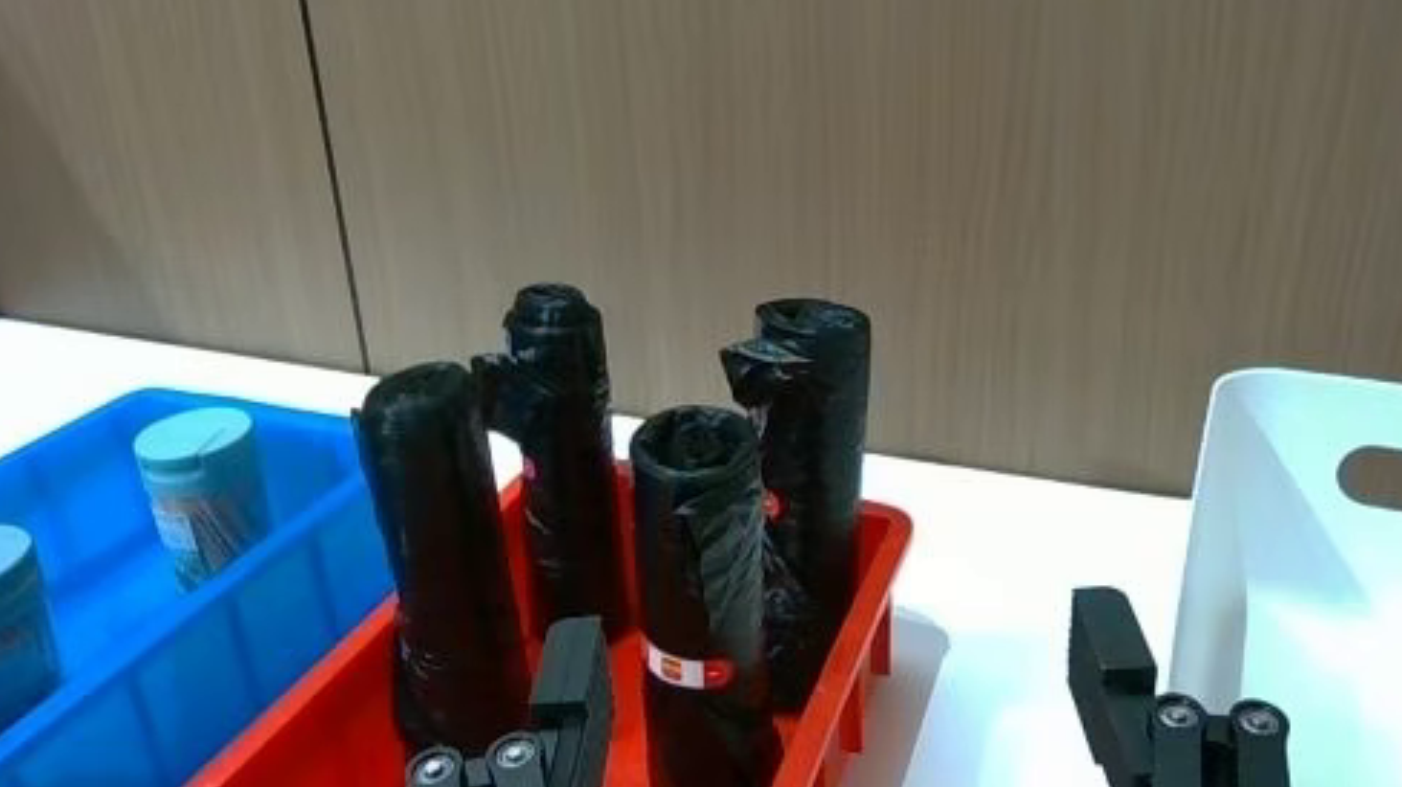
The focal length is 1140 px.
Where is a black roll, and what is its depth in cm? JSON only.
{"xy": [713, 742], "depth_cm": 36.0}
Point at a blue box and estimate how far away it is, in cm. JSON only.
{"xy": [170, 670], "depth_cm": 41.2}
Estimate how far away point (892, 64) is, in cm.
58.4
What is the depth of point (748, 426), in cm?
35.3
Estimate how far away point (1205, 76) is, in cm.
54.0
